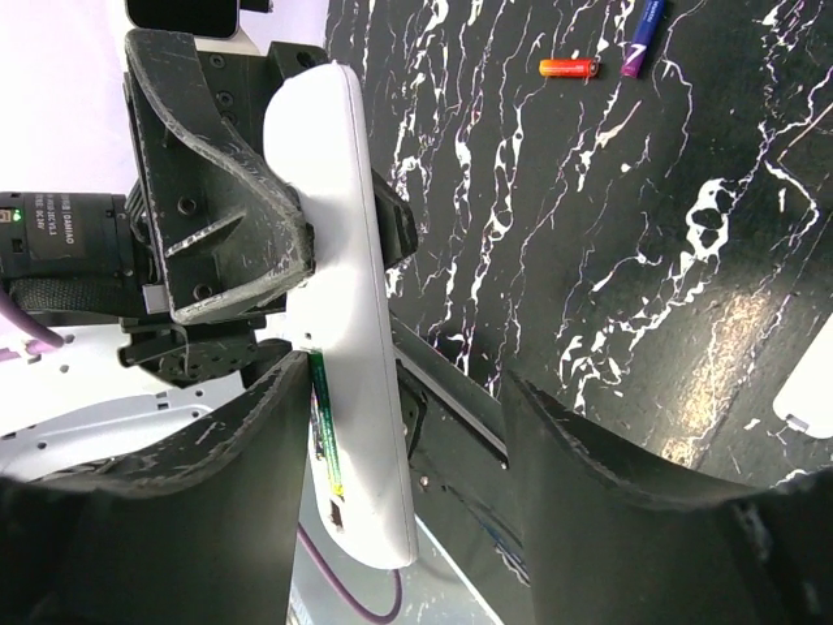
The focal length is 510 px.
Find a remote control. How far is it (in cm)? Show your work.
Location: (341, 235)
Edges: (306, 71), (369, 565)
Size in pixels = √((369 - 306)² + (565 - 71)²) = 498 px
Real size ≈ 13.4 cm
Distance from the camera = focal length · real size / size in pixels = 510 · 13.4 / 498 = 13.7 cm
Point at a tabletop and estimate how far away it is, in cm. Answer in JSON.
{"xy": [625, 261], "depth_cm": 31.8}
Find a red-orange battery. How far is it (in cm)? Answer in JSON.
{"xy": [569, 68], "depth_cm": 33.4}
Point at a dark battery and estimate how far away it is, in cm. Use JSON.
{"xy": [641, 21], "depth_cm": 29.5}
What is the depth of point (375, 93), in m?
0.543
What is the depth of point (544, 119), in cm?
36.3
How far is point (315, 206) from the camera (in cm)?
13.0
